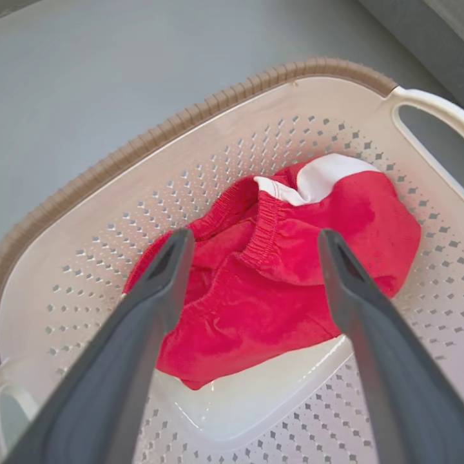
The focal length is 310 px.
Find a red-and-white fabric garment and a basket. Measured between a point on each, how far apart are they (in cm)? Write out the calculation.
Red-and-white fabric garment: pixel (255, 311), depth: about 25.2 cm
Basket: pixel (278, 413), depth: about 26.9 cm
Offset across the image: about 9.6 cm
Depth offset = 26.9 - 25.2 = 1.7 cm
Distance = sqrt(offset across the image^2 + depth offset^2) = sqrt(9.6^2 + 1.7^2) = 9.7 cm
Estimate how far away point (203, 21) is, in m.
0.392
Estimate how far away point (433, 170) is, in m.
0.217
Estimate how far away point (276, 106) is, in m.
0.214
